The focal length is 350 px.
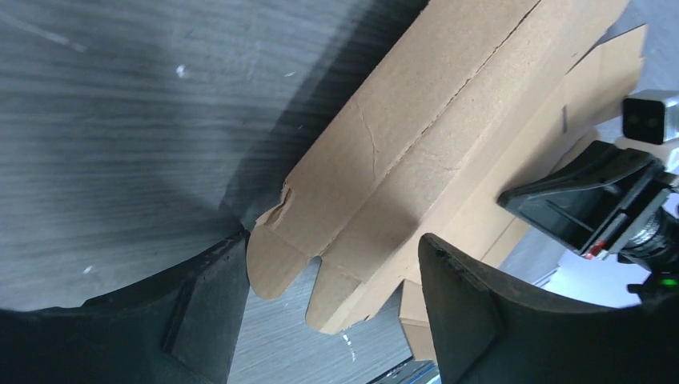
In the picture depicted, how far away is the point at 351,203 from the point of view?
0.421ft

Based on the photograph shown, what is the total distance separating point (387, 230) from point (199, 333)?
0.073 m

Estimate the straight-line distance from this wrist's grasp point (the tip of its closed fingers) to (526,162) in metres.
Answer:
0.236

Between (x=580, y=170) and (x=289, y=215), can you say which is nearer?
(x=289, y=215)

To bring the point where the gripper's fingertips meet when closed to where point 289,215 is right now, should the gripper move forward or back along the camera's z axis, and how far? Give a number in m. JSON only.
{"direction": "back", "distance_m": 0.021}

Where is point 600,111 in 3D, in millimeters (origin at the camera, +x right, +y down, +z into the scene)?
(260, -82, 340)

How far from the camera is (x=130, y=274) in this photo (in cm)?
12.5

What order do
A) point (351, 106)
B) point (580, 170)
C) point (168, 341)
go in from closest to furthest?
point (168, 341), point (351, 106), point (580, 170)

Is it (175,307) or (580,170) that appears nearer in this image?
(175,307)

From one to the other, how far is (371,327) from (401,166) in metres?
0.204

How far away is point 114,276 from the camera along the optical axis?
12.1 centimetres

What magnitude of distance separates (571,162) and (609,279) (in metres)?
0.549

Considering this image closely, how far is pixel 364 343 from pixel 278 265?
201mm

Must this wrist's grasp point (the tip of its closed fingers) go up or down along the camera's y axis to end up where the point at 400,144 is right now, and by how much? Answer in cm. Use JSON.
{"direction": "up", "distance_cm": 3.6}

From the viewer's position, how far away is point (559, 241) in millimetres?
311

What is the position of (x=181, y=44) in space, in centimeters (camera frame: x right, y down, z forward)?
(-4.5, -4.2, 9.7)

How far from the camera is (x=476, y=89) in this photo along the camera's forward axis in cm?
12.2

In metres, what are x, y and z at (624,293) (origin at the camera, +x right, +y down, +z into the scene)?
(0.575, 0.199, 0.688)

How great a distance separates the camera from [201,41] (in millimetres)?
100

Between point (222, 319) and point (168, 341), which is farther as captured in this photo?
point (222, 319)

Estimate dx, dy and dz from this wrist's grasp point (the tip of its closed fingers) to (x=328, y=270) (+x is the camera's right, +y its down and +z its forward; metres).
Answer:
(-0.002, 0.013, -0.010)

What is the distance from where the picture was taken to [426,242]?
131mm

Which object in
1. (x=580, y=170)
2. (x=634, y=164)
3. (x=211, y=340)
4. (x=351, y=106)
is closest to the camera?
(x=211, y=340)

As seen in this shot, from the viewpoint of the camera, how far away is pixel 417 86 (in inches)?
4.78

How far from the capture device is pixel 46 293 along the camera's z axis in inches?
4.32

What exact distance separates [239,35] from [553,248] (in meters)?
0.688

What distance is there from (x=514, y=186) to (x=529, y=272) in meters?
0.362
